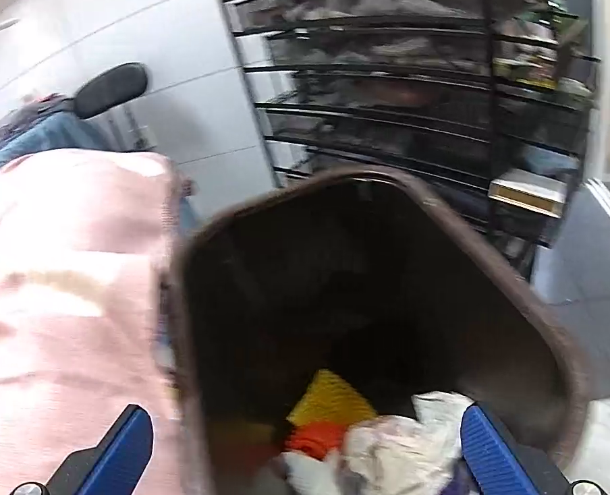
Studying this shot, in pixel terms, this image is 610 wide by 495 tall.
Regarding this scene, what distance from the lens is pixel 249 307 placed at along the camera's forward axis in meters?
0.395

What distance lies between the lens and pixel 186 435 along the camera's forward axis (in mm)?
193

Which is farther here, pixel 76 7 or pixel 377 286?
pixel 76 7

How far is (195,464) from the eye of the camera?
0.587 ft

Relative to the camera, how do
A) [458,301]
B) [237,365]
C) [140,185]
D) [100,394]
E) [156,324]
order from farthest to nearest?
[140,185]
[237,365]
[458,301]
[156,324]
[100,394]

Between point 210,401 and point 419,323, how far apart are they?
0.761ft

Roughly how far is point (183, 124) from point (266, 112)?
72.7 centimetres

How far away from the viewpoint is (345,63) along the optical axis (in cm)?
59.4

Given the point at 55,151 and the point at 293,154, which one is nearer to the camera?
the point at 55,151

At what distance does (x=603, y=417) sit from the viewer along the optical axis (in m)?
0.672

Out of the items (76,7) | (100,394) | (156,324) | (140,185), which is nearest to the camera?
(100,394)

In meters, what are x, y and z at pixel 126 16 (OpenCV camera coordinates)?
(-0.588, -0.792, 1.145)

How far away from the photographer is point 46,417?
0.151m

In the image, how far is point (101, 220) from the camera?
1.041 feet

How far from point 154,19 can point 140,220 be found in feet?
3.711

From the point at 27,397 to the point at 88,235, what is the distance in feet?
0.539

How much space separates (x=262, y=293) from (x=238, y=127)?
110.6 cm

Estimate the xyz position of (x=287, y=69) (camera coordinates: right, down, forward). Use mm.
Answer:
(-29, -307, 665)

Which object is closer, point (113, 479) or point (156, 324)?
point (113, 479)

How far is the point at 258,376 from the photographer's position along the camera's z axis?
1.429 ft

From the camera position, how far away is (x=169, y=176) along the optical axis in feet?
1.642

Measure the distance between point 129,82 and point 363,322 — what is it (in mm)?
1144

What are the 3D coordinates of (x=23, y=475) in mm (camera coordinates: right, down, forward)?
(-120, 91, 125)
